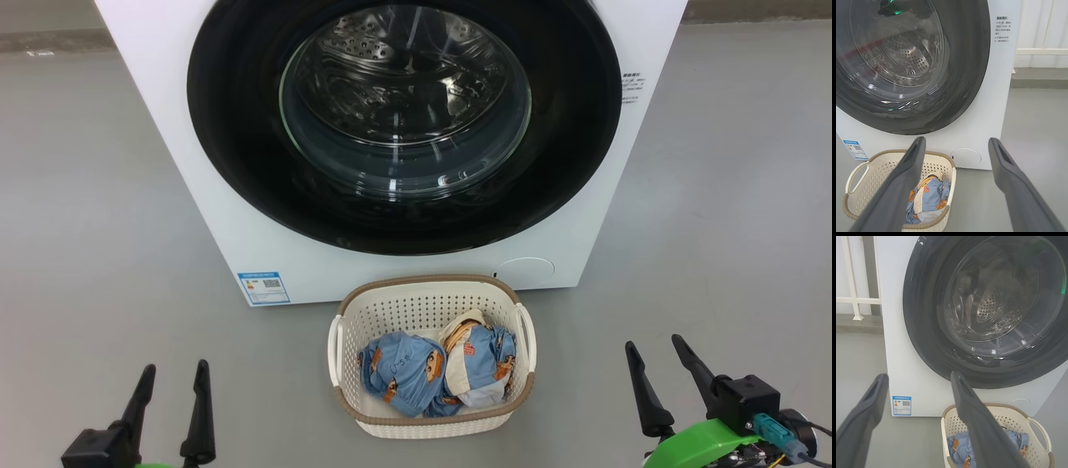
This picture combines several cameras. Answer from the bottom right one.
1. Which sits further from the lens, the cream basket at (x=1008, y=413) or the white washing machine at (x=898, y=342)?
cream basket
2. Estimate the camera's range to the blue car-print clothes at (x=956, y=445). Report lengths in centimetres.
51.3
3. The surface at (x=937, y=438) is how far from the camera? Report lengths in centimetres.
57.0
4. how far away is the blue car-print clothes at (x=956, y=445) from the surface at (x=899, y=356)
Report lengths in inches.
13.1
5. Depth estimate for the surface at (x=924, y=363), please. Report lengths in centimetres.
46.6
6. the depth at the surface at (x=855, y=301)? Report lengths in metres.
0.984
